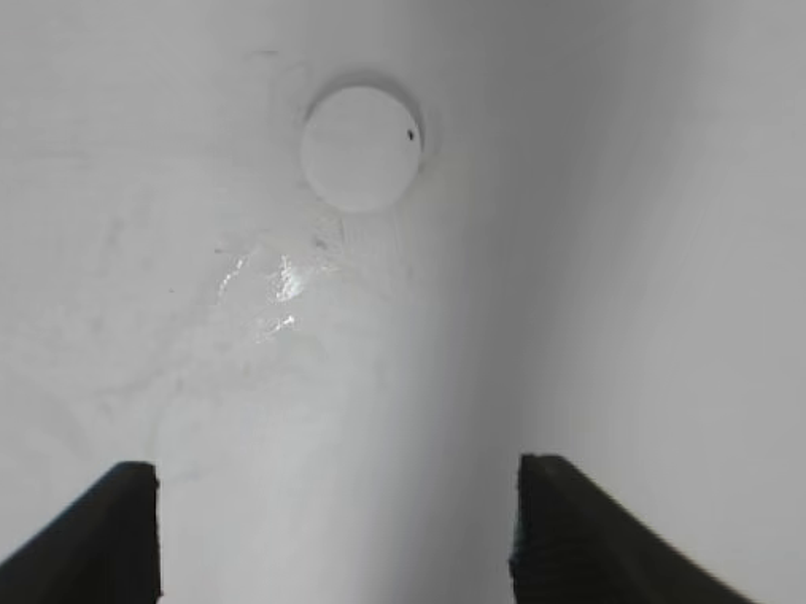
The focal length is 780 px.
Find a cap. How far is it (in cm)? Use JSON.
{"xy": [364, 147], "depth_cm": 25.3}
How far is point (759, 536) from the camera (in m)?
0.29
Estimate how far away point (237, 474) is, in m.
0.29
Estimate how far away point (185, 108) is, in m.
0.26
